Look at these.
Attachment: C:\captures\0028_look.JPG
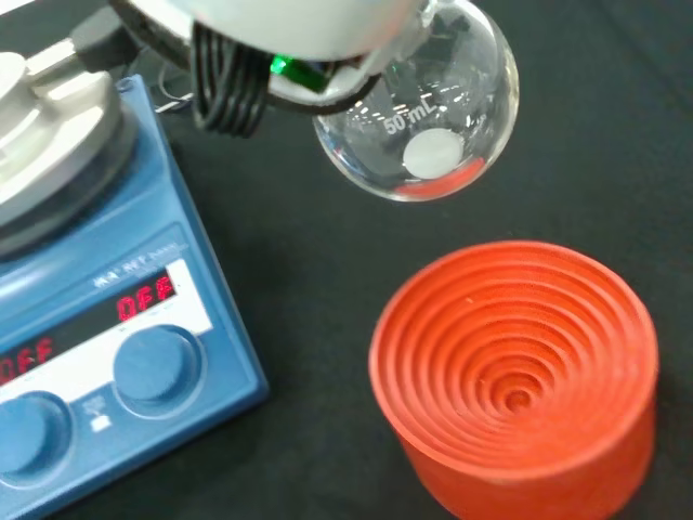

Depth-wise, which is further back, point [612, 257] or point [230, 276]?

Point [230, 276].

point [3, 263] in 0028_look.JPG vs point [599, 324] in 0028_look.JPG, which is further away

Point [3, 263] in 0028_look.JPG.

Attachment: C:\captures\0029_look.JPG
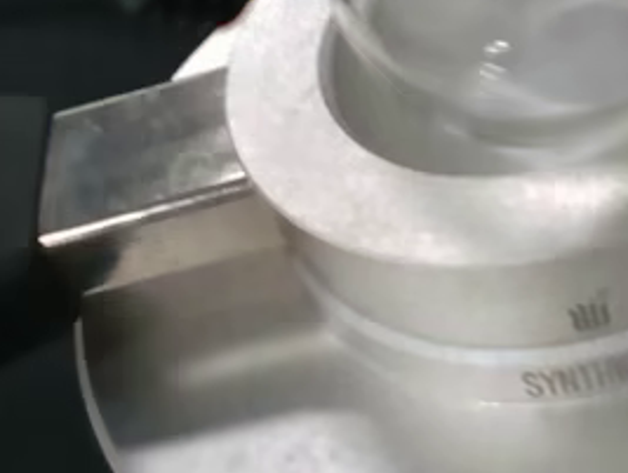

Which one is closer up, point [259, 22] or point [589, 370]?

Point [589, 370].

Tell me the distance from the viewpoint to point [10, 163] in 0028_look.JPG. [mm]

341 mm.

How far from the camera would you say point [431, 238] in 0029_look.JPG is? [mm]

161 mm.

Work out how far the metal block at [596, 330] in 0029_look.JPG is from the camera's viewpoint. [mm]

163 mm.

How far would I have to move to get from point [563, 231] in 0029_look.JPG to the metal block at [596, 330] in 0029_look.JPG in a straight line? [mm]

14 mm.

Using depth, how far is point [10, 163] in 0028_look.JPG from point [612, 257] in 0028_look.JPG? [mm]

299 mm.

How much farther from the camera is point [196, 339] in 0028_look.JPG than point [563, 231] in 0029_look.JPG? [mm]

142 mm.

